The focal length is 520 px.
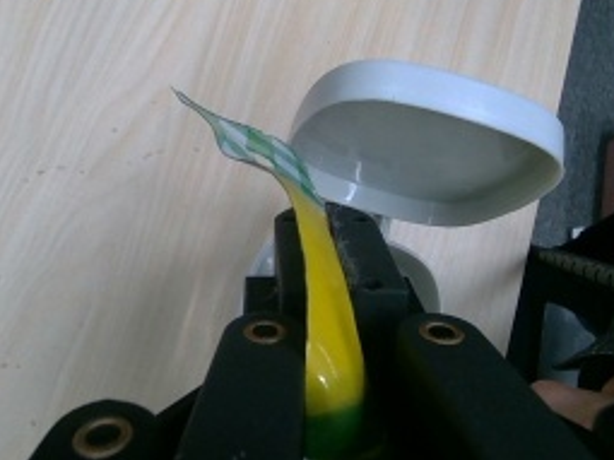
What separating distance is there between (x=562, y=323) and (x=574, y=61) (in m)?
0.988

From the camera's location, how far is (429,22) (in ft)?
1.130

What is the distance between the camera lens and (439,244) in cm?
31.6

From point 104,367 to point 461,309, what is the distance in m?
0.200

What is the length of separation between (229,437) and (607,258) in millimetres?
608

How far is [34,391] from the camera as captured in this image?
25.5cm

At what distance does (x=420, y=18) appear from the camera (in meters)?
0.344

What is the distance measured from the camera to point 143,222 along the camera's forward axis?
0.282 m

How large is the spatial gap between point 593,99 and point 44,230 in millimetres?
1205

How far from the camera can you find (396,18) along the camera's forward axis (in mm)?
340

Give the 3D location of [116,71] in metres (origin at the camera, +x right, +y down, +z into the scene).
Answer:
(-0.111, -0.092, 0.295)

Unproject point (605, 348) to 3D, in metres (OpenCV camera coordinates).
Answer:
(0.125, 0.049, 0.228)

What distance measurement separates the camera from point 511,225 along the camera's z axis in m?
0.329

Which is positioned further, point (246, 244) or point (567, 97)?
point (567, 97)

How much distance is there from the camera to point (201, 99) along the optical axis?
0.302 m

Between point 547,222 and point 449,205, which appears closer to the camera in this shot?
point 449,205

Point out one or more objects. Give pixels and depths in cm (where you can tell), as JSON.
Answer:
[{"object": "bowl", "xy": [427, 155], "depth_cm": 16.6}, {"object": "yellow film", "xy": [328, 321]}]

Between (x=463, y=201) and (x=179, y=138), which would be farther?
(x=179, y=138)
